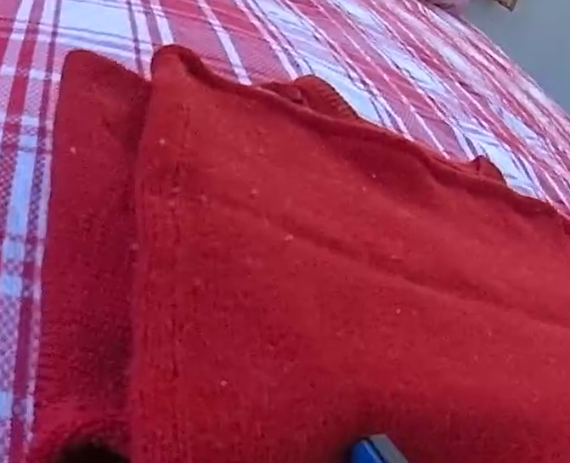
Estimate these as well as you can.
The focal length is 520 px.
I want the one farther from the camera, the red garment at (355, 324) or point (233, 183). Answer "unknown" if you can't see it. point (233, 183)
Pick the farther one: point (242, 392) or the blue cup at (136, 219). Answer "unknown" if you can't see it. unknown
